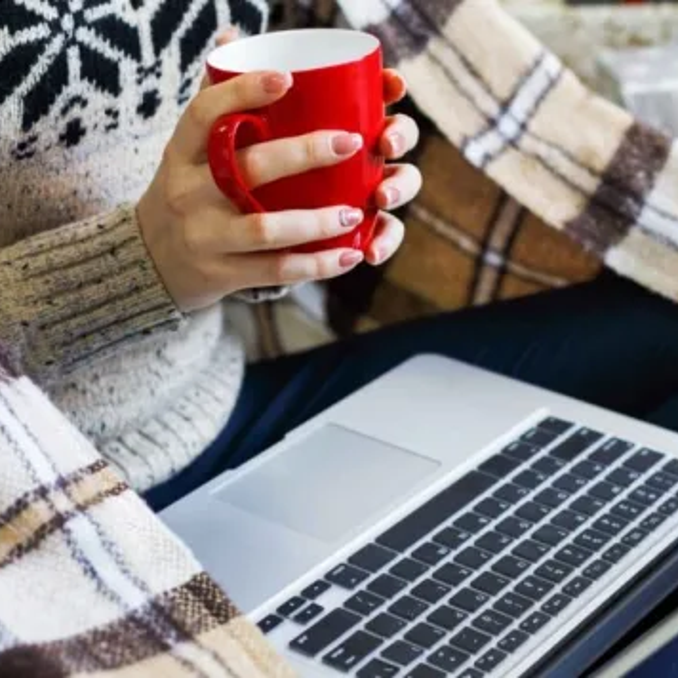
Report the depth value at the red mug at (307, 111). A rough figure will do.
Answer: Around 4 feet
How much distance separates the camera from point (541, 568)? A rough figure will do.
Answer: Around 4 feet
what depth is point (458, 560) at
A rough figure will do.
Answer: Around 4 feet
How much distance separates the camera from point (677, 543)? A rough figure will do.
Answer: Around 4 feet
